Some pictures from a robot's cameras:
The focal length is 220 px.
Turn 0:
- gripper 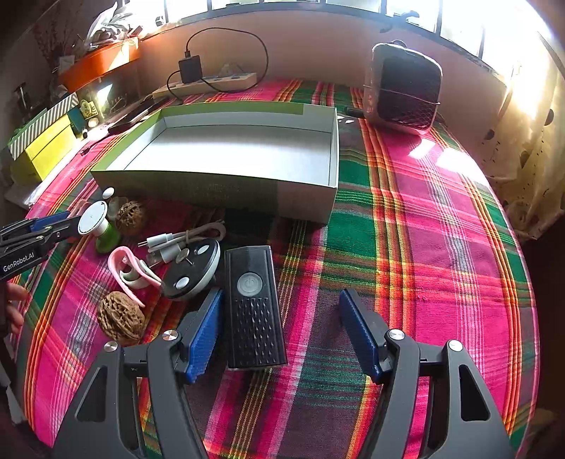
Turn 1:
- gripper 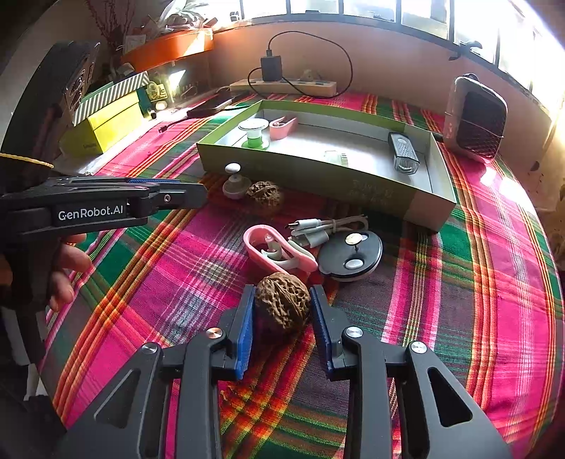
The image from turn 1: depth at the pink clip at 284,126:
24.2 cm.
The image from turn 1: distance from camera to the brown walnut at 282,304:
10.3 cm.
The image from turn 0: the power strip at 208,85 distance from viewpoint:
36.5 cm.
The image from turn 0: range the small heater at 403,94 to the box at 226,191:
26.1 cm.
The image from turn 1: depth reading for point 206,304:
13.0 cm.
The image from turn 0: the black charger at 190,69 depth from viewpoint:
35.4 cm.
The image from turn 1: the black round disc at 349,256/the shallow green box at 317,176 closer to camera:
The black round disc.
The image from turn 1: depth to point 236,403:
9.1 cm.
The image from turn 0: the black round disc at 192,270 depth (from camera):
11.1 cm.
